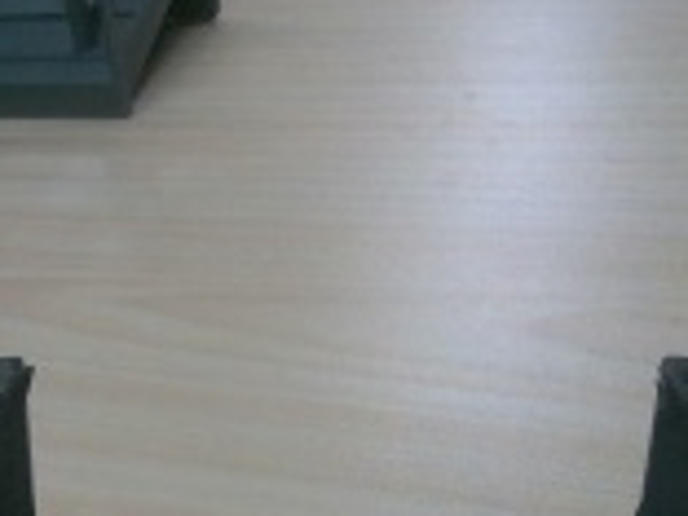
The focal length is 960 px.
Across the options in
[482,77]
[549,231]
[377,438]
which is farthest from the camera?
[482,77]

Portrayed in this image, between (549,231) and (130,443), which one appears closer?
(130,443)

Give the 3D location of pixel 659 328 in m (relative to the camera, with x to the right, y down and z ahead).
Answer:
(0.072, 0.017, 0.227)

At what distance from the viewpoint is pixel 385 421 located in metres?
0.21

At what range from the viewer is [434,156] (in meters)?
0.31

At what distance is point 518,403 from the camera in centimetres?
20.9

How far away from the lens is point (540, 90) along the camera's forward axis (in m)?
0.34

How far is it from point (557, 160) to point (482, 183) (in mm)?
25

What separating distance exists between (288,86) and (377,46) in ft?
0.15

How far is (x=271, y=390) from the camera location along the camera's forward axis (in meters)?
0.22

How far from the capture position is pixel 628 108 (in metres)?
0.32

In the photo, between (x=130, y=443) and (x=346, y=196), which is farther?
(x=346, y=196)

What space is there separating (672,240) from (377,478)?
11.2 centimetres

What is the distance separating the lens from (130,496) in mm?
193

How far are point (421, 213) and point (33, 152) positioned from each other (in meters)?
0.14

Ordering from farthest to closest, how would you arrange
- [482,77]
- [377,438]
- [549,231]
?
1. [482,77]
2. [549,231]
3. [377,438]

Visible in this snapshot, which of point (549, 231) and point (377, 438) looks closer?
point (377, 438)

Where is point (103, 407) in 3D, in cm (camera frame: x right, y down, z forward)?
(-5.6, 3.5, 21.7)

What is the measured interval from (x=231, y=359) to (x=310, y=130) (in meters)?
0.12

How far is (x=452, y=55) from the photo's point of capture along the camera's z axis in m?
0.37

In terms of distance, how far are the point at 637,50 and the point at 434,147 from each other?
3.89 inches

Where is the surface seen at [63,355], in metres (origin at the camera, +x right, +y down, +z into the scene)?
(-0.071, 0.024, 0.235)

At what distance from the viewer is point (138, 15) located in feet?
1.18
